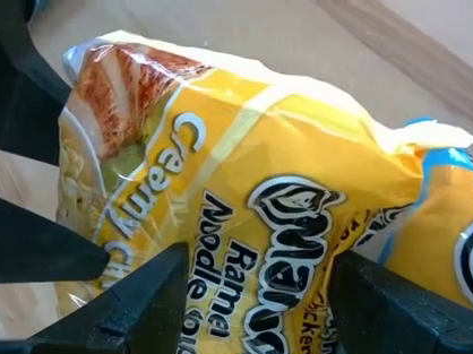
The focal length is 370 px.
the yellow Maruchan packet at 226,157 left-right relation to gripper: left
